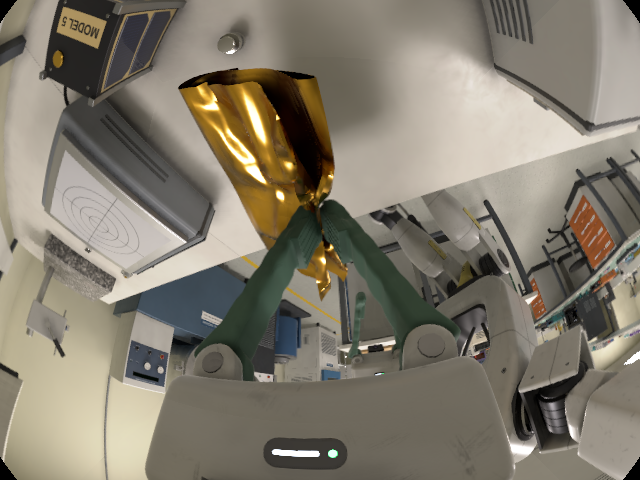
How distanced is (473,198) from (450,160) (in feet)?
5.15

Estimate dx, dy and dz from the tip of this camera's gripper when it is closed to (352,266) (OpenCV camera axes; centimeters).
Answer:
(28.0, 24.4, 181.5)

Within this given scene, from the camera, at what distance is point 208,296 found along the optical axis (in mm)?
1824

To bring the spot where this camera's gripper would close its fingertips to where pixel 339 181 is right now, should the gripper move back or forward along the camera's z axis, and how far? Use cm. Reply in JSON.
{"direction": "forward", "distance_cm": 17.7}

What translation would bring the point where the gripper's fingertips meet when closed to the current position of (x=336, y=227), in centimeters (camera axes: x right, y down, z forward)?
(0.9, 0.8, -3.8)

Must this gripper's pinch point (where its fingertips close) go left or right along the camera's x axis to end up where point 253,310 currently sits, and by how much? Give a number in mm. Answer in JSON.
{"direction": "left", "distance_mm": 31}

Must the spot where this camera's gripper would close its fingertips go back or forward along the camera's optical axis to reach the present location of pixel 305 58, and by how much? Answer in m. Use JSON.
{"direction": "forward", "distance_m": 0.028}

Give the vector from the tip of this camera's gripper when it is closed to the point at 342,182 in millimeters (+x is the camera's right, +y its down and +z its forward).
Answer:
(34, -75, 179)

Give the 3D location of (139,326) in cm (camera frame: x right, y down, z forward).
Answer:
(-121.5, 58.2, 116.3)

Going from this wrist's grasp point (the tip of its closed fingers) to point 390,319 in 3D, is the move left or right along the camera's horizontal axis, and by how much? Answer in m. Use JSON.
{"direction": "right", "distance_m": 0.031}

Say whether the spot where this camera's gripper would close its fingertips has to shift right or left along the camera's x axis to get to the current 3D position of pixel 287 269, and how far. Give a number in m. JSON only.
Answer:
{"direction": "left", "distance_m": 0.020}

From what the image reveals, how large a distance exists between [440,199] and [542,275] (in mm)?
3600

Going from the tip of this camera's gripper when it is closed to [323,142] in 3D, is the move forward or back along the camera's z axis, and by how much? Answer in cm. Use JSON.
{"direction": "back", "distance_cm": 6.8}

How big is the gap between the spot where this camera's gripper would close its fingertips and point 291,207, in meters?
0.03

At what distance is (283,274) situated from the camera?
0.13 meters

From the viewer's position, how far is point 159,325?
1.31 meters

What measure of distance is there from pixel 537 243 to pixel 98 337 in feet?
15.98

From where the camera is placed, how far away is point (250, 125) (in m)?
0.12

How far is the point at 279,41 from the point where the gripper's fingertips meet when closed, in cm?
20.5

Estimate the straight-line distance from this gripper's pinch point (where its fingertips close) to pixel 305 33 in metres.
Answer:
0.21
